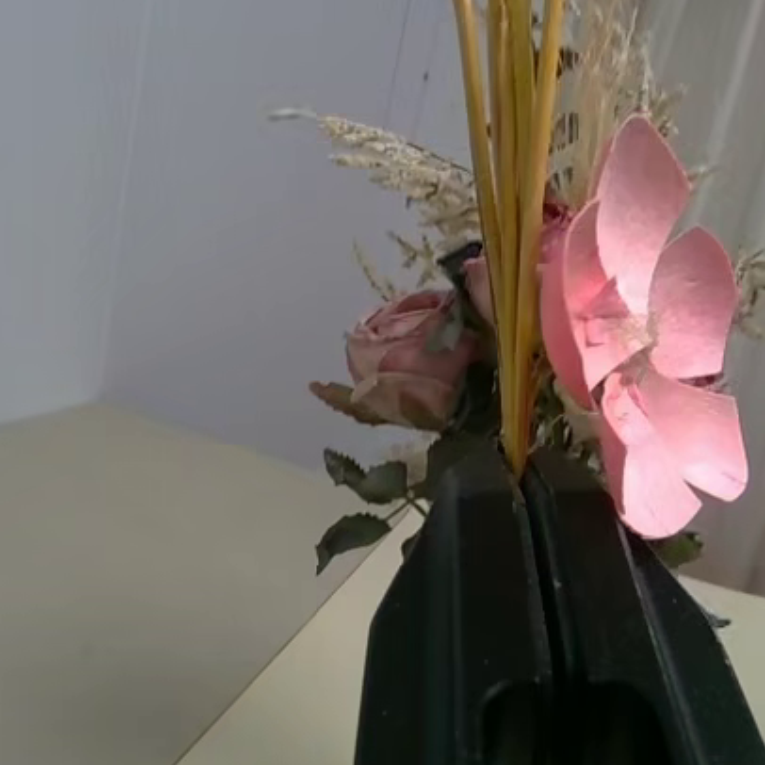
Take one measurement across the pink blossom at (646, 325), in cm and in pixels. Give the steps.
Actual span ≈ 4.1 cm
Endpoints: (590, 203), (725, 497)
Span in the image = √((725 - 590)² + (497 - 203)²) = 324 px
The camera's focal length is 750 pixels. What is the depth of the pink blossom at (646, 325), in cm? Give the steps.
Distance = focal length · actual span / span in the image = 750 · 4.1 / 324 = 9.5 cm
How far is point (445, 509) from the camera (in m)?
0.078
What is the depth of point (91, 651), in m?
0.413
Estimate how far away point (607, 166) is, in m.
0.093
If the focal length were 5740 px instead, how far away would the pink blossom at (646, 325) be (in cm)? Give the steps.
Distance = focal length · actual span / span in the image = 5740 · 4.1 / 324 = 72.6 cm
